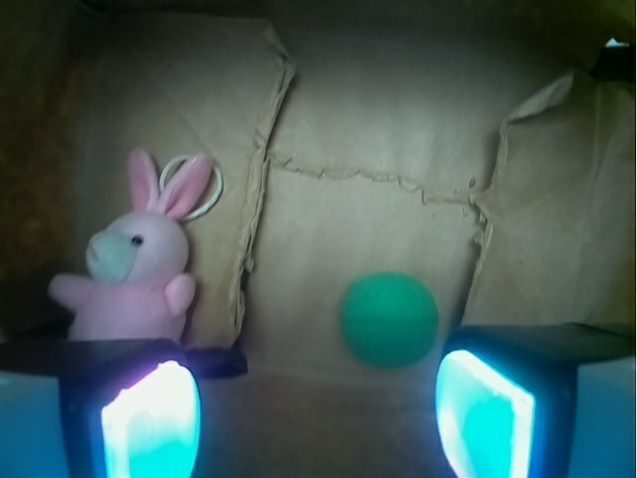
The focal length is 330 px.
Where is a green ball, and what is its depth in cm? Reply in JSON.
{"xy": [390, 311], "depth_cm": 12.0}
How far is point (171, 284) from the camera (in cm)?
12.7
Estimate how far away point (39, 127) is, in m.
0.134
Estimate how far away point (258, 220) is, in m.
0.147
